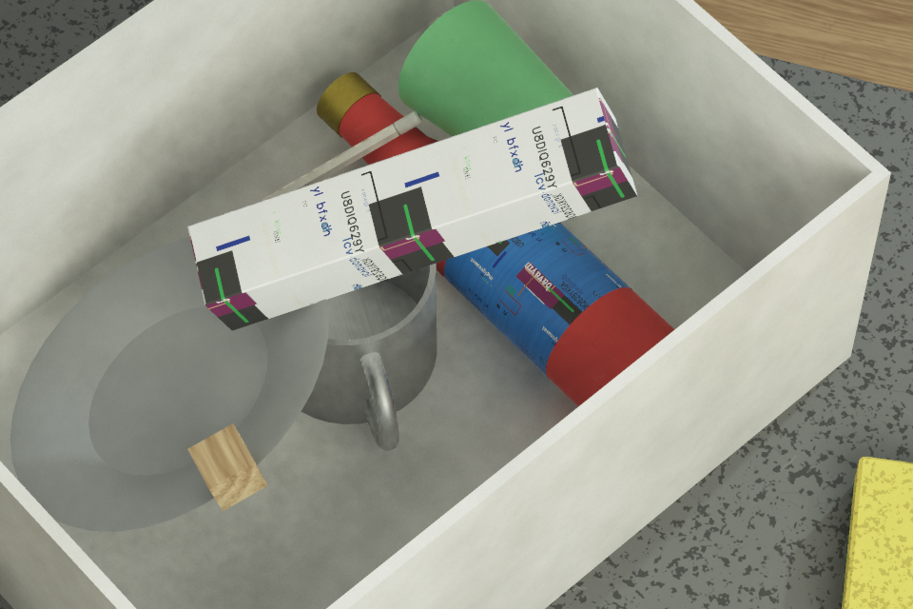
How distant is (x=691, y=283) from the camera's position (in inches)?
62.38

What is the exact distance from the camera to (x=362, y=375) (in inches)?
59.13

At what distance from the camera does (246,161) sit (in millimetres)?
1622

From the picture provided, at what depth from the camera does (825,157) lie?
1.45 meters

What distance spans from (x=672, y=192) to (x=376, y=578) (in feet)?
1.19

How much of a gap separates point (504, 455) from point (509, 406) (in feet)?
0.09

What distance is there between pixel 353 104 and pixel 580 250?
14.8cm

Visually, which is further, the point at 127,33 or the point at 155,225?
the point at 155,225

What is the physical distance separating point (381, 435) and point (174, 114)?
197 mm

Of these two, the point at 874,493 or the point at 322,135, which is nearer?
the point at 874,493

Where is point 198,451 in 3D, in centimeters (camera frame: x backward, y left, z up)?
(-139.4, 11.6, -6.6)

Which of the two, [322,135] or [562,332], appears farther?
[322,135]

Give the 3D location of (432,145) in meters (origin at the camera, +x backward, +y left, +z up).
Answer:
(-1.426, 0.011, 0.073)

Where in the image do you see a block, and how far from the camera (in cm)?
[227,467], 138.7 cm

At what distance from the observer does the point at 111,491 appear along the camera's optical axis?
4.752 feet

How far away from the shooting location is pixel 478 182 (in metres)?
1.41

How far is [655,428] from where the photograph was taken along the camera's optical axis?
1431 mm

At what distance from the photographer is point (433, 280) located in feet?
4.90
